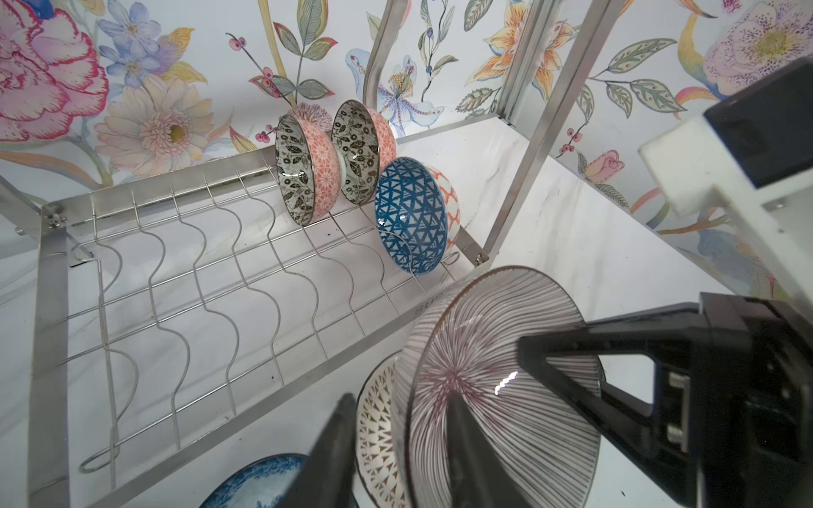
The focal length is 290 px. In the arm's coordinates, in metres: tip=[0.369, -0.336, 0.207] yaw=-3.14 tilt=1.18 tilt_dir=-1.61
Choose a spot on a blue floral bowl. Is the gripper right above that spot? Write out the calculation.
Blue floral bowl: pixel (410, 207)
Spot straight below the gripper: (400, 411)
Error right in the image: about 0.022 m
Error up in the image: about 0.199 m
Image right, in the arm's axes = (cos(yaw), sin(yaw)) = (cos(-3.14), sin(-3.14)) = (-1.000, -0.002)
Image up, in the arm's axes = (-sin(yaw), cos(yaw)) = (0.002, -1.000)
Move = error right * image right + error up * image up = 0.022 * (-1.000, -0.002) + 0.199 * (0.002, -1.000) = (-0.022, -0.199) m
New position = tip + move = (0.369, -0.336) + (-0.022, -0.199) = (0.347, -0.535) m
Length of the move = sqrt((-0.022)^2 + (-0.199)^2) = 0.200 m
Lined up (within 0.02 m)? 0.200 >= 0.02, so no
